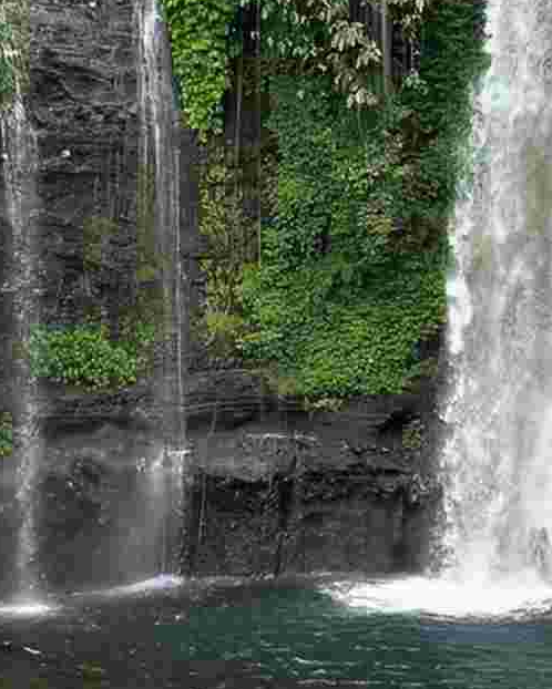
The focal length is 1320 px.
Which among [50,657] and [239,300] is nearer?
[50,657]

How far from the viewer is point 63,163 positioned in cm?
1833

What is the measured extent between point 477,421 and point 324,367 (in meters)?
2.22

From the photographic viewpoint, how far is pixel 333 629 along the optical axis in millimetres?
14662

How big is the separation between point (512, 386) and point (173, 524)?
195 inches

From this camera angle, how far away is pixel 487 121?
63.0ft

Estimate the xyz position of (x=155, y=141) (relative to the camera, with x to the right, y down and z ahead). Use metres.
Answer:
(-1.77, -2.99, 19.19)

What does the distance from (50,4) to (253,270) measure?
5.00m

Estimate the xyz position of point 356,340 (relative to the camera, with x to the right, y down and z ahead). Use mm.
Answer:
(1131, -72, 18966)

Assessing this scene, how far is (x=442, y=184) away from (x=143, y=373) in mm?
5127

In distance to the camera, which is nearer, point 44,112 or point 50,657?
point 50,657

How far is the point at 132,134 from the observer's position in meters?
19.0

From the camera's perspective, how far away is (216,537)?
18.1m

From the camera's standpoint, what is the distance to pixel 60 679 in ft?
40.9

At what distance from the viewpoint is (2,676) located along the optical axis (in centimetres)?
1262

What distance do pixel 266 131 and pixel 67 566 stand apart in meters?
7.06

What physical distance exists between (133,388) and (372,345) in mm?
3449

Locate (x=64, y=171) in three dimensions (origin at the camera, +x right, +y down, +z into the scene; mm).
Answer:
(-2972, -2438, 18308)

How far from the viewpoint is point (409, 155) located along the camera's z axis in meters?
19.3

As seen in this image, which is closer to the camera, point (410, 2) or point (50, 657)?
point (50, 657)

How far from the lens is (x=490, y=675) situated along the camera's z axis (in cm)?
1268
